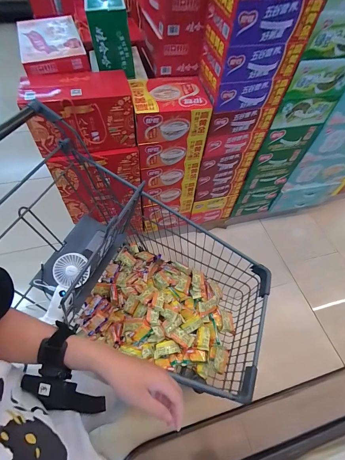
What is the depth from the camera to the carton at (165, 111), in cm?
93.7
